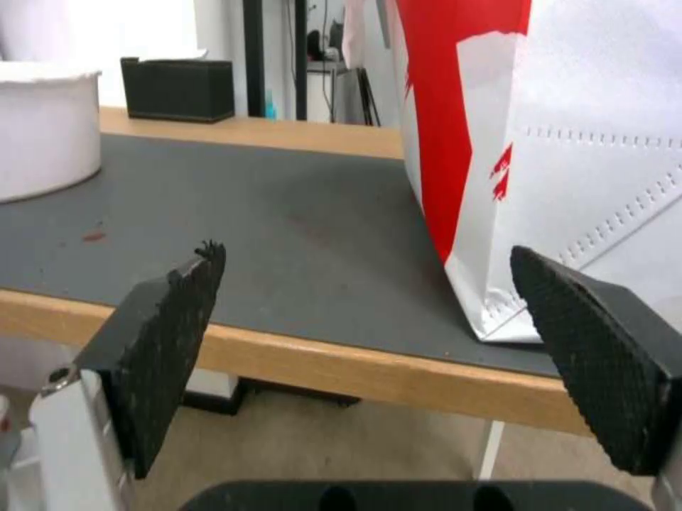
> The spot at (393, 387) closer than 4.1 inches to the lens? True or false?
False.
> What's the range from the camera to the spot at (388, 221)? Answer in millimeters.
About 388 millimeters.
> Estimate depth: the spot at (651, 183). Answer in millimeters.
About 199 millimeters.
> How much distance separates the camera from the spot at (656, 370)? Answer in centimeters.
About 7.1 centimeters.
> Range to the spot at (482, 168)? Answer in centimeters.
About 21.0 centimeters.
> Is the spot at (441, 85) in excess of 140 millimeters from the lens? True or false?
True.
